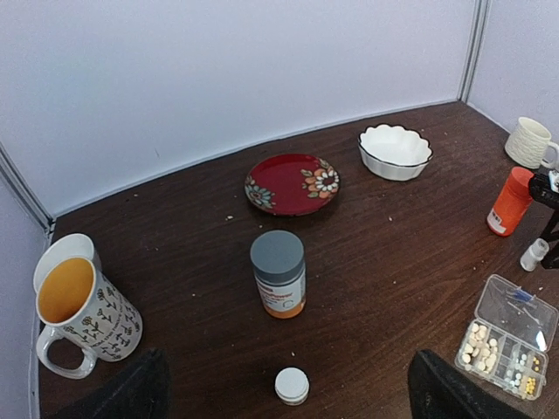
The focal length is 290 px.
**How wide should I open the fingers to get around the red plate at (288,183)?
[A] 15.7cm
[B] 111.6cm
[C] 30.1cm
[D] 58.0cm**
[A]

**At what distance from the camera does the pill box at (513,318) appear?
[A] 184.8cm
[B] 30.1cm
[C] 55.2cm
[D] 101.0cm**
[B]

**Which is nearer to us in this shot, the red plate at (288,183) or the orange bottle at (511,205)?
[A] the orange bottle
[B] the red plate**
[A]

